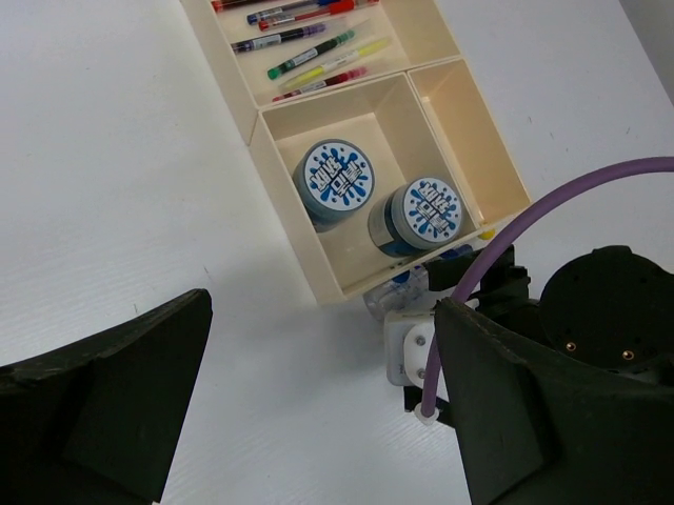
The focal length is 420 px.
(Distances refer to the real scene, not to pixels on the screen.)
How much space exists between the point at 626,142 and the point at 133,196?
0.633m

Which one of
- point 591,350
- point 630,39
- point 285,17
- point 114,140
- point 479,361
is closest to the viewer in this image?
point 479,361

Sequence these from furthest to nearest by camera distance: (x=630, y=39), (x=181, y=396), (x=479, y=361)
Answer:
1. (x=630, y=39)
2. (x=181, y=396)
3. (x=479, y=361)

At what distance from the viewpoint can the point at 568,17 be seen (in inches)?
23.08

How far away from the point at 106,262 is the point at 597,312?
13.45 inches

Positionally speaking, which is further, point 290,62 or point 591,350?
point 290,62

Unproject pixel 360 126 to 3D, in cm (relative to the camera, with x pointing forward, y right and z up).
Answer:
(43.5, 2.5, 13.7)

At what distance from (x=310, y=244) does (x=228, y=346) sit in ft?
0.373

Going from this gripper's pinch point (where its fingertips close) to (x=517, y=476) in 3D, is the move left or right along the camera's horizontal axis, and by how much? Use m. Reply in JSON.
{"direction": "right", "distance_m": 0.041}

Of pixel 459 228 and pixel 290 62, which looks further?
pixel 290 62

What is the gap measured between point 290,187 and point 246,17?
210 millimetres

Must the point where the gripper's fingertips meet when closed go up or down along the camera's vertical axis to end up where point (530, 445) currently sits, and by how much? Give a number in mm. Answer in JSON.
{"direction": "down", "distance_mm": 18}

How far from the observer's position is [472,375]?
108 mm

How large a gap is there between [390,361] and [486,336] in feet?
0.477

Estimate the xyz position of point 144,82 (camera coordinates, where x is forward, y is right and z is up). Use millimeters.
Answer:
(372, -174, 158)

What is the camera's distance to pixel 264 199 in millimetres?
389

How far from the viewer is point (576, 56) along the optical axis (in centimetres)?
57.6

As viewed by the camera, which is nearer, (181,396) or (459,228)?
(181,396)

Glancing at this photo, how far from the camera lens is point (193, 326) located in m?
0.134

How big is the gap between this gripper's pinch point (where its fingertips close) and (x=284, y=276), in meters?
0.237

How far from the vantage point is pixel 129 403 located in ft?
0.309

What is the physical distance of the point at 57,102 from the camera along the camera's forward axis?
34.5 cm

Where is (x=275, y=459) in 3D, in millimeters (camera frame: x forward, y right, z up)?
(351, -53, -173)

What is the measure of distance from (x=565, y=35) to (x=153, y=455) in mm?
699

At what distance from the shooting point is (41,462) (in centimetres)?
6.8

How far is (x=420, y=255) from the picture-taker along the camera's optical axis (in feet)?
1.241

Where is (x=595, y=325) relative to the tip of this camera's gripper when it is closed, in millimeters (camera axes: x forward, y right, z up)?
(36, 123, -15)
